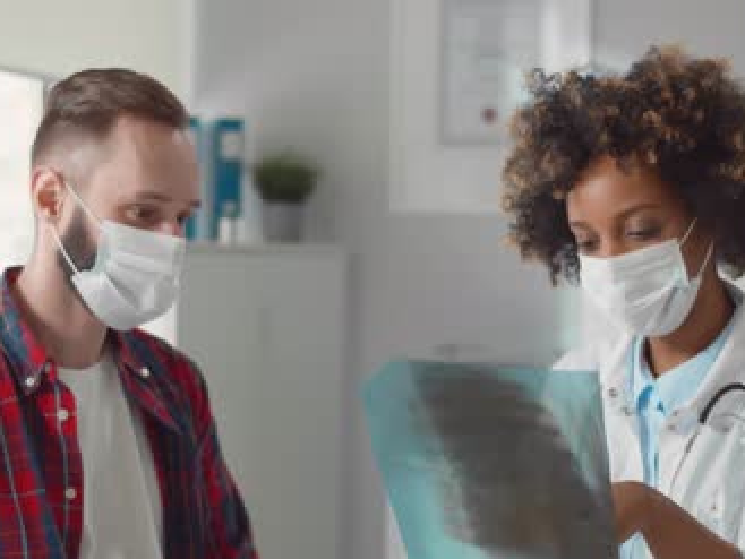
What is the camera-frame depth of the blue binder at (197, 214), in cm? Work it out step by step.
Opposite edges: (199, 116), (194, 241)
Real size across the line of sight ≈ 32.8 cm
Apparent size = √((199 − 194)² + (241 − 116)²) = 125 px
Focal length ≈ 1480 px
Distance = focal length × real size ÷ apparent size = 1480 × 32.8 ÷ 125 = 388.4 cm
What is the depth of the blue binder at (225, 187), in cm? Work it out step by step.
Opposite edges: (228, 116), (226, 242)
Real size across the line of sight ≈ 33.2 cm
Apparent size = √((228 − 226)² + (242 − 116)²) = 126 px
Distance = focal length × real size ÷ apparent size = 1480 × 33.2 ÷ 126 = 390.0 cm
